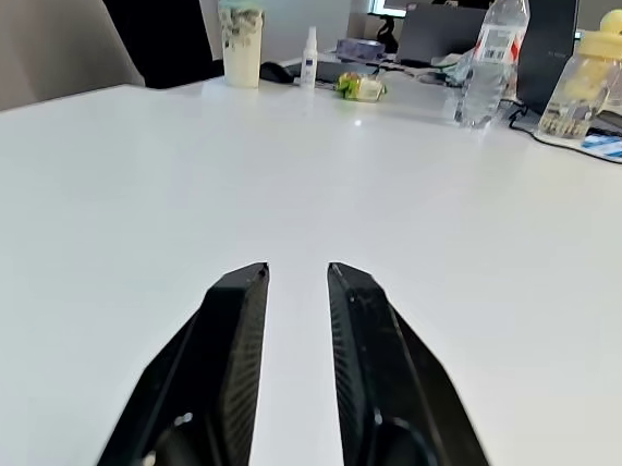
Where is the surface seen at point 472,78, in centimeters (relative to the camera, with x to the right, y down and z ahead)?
(26.1, -24.8, 55.7)

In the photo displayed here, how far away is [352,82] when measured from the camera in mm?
682

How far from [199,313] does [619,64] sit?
0.731 m

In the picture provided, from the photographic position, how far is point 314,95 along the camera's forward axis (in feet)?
2.300

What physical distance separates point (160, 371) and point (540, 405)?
6.46 inches

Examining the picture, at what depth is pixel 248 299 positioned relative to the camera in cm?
7.2

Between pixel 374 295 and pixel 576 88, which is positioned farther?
pixel 576 88

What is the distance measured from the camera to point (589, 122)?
558 mm

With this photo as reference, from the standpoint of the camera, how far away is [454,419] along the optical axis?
55 millimetres

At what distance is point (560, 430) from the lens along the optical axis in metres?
0.134

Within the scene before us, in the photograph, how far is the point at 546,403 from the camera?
0.473 ft

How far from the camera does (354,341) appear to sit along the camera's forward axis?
0.200 ft

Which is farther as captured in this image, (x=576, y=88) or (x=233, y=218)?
(x=576, y=88)

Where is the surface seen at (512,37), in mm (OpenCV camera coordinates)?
(296, -286, 508)

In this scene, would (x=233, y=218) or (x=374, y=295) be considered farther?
(x=233, y=218)

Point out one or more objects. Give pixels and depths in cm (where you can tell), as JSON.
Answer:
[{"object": "clear water bottle", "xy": [490, 56]}, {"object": "small spray bottle", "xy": [309, 56], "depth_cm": 71.1}, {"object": "yellow bottle", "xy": [583, 72], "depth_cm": 53.9}, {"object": "cup", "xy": [242, 44], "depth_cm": 62.6}]

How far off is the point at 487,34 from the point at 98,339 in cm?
62.9
